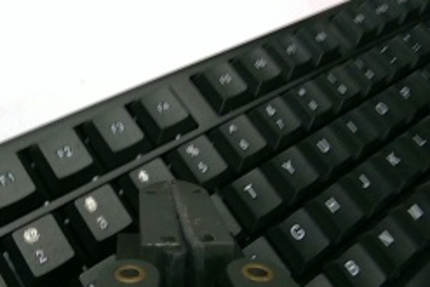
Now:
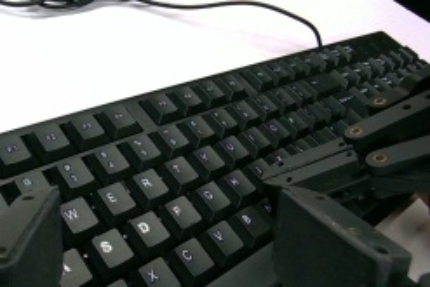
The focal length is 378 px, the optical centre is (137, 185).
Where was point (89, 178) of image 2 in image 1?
[124, 220]
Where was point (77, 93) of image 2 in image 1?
[99, 57]
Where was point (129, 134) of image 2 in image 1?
[177, 134]
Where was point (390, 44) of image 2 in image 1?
out of view
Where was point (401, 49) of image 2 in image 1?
out of view
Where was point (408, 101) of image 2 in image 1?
out of view
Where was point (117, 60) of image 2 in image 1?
[152, 0]
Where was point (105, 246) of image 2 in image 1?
out of view
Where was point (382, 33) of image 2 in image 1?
out of view
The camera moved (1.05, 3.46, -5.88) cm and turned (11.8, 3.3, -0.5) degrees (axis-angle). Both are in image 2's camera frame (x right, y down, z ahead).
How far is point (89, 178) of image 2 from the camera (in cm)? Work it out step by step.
In image 1: (124, 220)
Lens distortion: small
Without the rotation = (124, 220) rotated by (-11.8, -3.3, 0.5) degrees = (100, 301)
Parallax in y = 301 - 178 = 123 px
Pixels from centre = 301 - 185 = 116 px
Depth = (focal length × move down - pixels from centre × move ahead) / parallax = (378 × 3.46 - 116 × (-5.88)) / 123 = (1307.88 - (-682.08)) / 123 = 1989.96 / 123 = 16.2 cm
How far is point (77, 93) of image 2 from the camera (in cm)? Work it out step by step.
In image 1: (99, 57)
Lens distortion: small
Without the rotation = (99, 57) rotated by (-11.8, -3.3, 0.5) degrees = (80, 138)
Parallax in y = 138 - 93 = 45 px
Pixels from centre = 138 - 185 = -47 px
Depth = (focal length × move down - pixels from centre × move ahead) / parallax = (378 × 3.46 - (-47) × (-5.88)) / 45 = (1307.88 - 276.36) / 45 = 1031.52 / 45 = 22.9 cm
